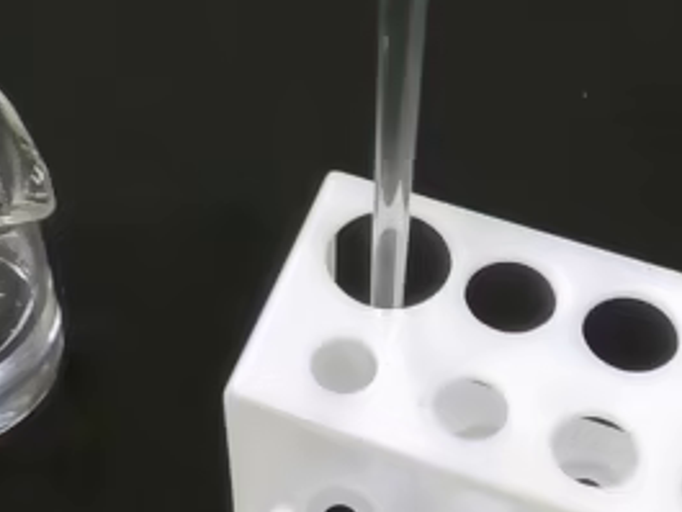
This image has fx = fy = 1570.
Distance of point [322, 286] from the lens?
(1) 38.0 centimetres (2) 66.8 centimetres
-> 1
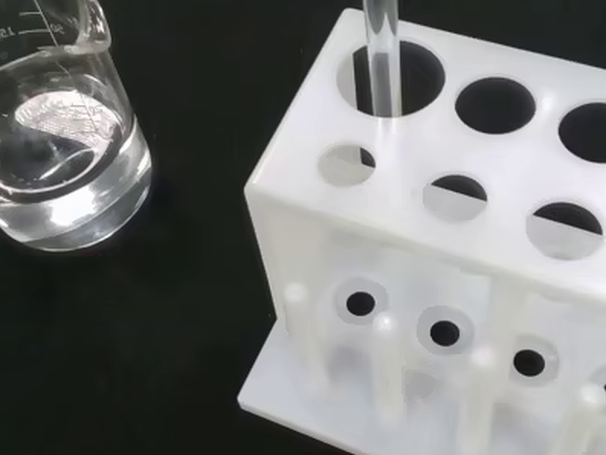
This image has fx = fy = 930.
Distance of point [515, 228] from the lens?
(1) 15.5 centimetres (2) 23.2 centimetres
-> 2
